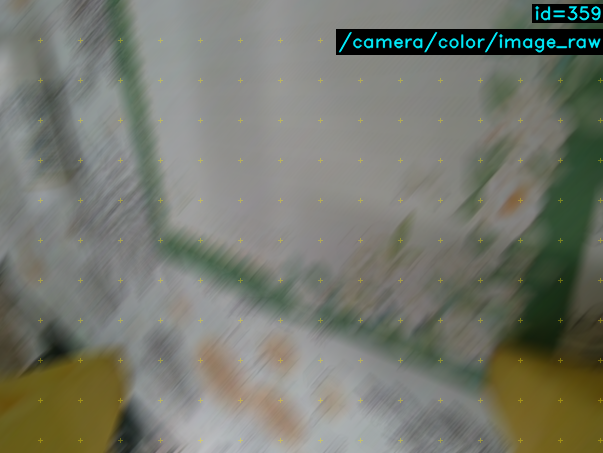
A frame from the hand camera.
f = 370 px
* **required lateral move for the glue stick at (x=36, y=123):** left
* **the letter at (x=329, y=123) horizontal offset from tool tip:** 6mm to the right
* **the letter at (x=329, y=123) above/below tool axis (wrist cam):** 54mm up
